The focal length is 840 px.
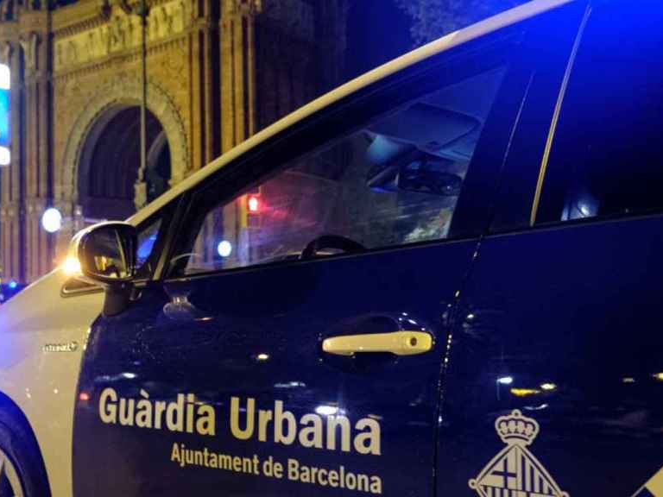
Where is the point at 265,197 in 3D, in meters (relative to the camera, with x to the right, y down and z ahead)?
(-0.25, -0.19, 3.19)

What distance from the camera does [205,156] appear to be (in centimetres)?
2936

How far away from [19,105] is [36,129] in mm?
2065

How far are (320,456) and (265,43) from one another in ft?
95.5

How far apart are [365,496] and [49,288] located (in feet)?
5.82

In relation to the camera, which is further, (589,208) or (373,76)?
(373,76)

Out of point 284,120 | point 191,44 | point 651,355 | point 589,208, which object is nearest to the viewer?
point 651,355

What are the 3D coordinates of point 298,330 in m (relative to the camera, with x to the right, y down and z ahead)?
(-0.08, 0.20, 2.02)

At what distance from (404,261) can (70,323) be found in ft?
4.56

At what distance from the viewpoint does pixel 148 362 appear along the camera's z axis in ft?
7.90

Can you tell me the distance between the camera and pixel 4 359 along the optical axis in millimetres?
3008

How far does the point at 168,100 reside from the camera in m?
30.8

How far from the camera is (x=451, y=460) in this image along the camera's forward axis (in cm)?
165

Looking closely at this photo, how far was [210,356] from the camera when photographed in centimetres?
223

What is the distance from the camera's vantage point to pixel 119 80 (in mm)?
32519

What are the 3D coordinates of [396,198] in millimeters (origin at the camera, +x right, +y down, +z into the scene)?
(257, -196, 3350)

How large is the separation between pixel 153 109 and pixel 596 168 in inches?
1227

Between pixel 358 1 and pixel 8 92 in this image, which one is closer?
pixel 8 92

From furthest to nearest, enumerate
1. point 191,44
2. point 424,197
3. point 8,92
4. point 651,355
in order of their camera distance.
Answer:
1. point 191,44
2. point 8,92
3. point 424,197
4. point 651,355

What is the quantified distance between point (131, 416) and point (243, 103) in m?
27.4

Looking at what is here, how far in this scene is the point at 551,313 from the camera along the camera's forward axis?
159cm

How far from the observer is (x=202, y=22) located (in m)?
29.8

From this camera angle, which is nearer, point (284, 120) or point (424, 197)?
point (284, 120)
